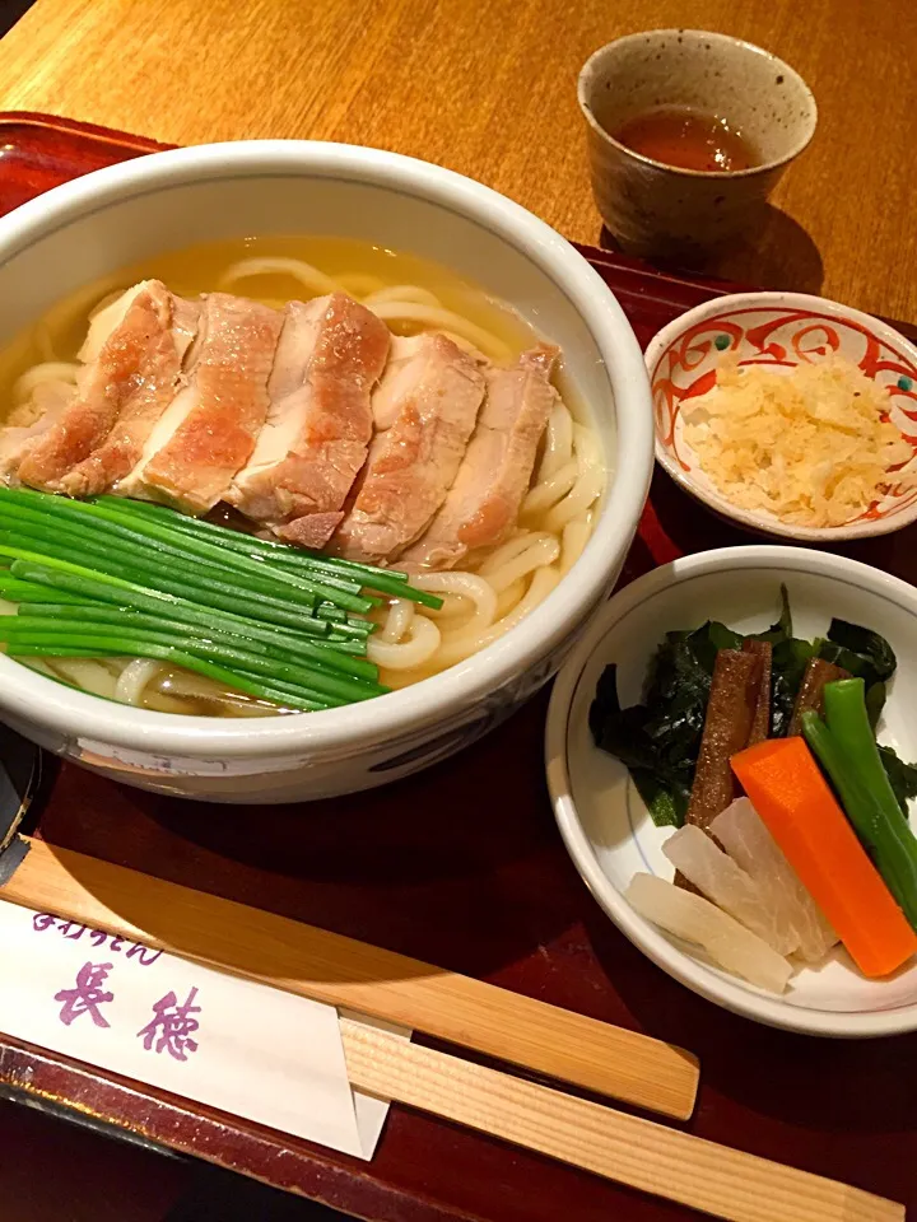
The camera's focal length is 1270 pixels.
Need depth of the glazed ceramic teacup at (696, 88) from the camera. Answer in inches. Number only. 18.0
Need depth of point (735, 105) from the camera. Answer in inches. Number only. 18.0
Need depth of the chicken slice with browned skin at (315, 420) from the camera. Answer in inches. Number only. 13.6
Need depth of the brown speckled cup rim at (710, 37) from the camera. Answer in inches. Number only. 17.7
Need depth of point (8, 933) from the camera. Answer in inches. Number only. 12.7
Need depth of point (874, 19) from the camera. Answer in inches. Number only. 21.2
